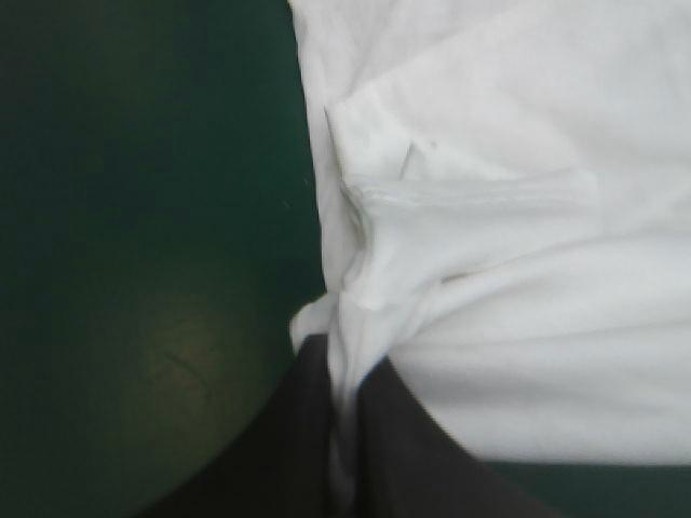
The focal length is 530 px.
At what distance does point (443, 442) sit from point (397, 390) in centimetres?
1.6

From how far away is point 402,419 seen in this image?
0.269 ft

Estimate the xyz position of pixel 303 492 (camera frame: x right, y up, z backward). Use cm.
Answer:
(-0.4, -3.1, -6.3)

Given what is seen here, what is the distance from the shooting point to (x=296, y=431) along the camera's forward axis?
7.8 cm

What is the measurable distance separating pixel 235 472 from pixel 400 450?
0.072 ft

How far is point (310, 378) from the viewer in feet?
0.31

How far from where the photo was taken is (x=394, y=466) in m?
0.07

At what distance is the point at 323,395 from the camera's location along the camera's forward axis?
91 mm

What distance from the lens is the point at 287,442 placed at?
7.5cm

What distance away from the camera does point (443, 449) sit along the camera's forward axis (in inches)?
2.91

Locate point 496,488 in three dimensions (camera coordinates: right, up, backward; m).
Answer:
(0.019, -0.031, -0.064)

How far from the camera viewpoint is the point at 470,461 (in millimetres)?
71

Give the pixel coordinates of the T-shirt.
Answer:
[507, 281]
